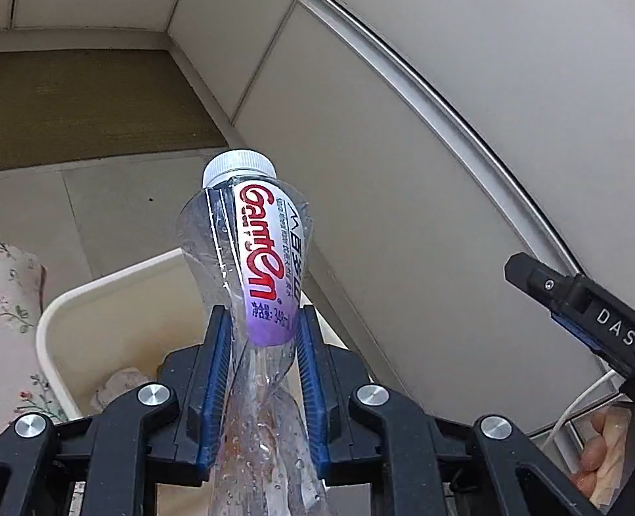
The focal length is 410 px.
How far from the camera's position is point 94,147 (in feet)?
2.149

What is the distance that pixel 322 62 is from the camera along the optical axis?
1.859ft

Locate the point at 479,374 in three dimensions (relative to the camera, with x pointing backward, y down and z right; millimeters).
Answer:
(-502, 159, 221)

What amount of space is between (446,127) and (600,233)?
0.227 metres

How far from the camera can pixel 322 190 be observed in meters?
0.633

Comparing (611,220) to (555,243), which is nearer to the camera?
(611,220)

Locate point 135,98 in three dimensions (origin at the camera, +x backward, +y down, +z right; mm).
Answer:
(-783, -352, -398)

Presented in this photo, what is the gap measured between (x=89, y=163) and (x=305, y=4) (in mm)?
468

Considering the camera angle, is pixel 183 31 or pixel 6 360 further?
pixel 183 31

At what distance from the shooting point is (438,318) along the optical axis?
1.747 ft

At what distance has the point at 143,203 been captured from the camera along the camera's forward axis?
0.653 metres

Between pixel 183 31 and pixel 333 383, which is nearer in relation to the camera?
pixel 333 383

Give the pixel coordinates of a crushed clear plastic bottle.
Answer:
(259, 290)

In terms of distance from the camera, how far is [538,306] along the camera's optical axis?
42.9cm

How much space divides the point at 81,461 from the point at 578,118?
0.473 meters

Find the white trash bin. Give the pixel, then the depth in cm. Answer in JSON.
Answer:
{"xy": [84, 310], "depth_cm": 26.3}

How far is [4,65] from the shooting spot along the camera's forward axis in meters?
0.621

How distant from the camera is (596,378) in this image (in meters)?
0.385

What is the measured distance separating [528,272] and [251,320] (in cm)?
16.4
